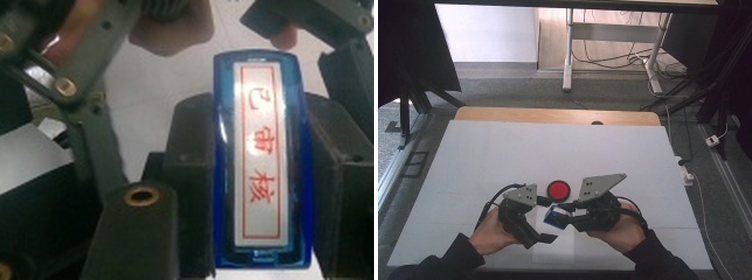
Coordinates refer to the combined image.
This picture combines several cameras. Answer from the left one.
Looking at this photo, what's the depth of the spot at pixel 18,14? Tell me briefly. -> 12.8cm or so.
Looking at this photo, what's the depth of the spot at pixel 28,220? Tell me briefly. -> 31.3cm or so.
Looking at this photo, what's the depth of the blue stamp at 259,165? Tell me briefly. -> 8.4cm or so.
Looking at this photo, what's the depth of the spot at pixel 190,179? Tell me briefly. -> 7.7cm or so.
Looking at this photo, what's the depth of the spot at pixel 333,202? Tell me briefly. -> 7.6cm or so.
